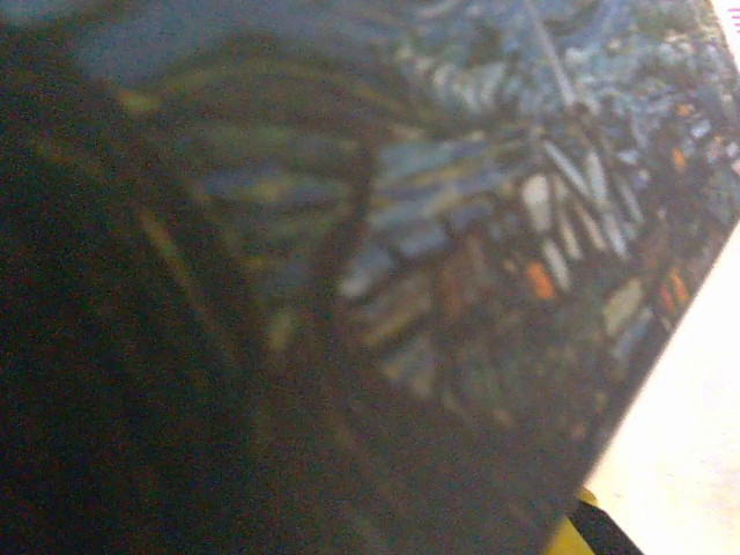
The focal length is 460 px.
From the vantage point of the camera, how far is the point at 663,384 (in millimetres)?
271

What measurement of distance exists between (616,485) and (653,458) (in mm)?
48

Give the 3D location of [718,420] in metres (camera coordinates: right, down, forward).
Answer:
(0.260, 0.104, 0.329)

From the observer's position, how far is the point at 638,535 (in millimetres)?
235

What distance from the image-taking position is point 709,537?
0.29m

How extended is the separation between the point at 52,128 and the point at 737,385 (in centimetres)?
47.3

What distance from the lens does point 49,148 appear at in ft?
0.21

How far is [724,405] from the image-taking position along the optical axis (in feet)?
1.12

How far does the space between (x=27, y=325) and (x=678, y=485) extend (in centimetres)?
33.9

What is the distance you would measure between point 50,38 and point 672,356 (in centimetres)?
33.7

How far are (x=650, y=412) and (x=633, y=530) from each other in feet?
0.21

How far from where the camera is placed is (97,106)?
0.07 meters

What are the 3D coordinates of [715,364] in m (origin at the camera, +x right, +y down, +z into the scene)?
(0.262, 0.064, 0.334)

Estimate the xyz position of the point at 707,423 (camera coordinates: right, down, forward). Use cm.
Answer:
(23.9, 10.1, 31.3)

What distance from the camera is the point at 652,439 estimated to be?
256mm

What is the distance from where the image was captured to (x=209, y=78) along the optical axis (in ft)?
0.26

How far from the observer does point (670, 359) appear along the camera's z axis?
28.3 centimetres
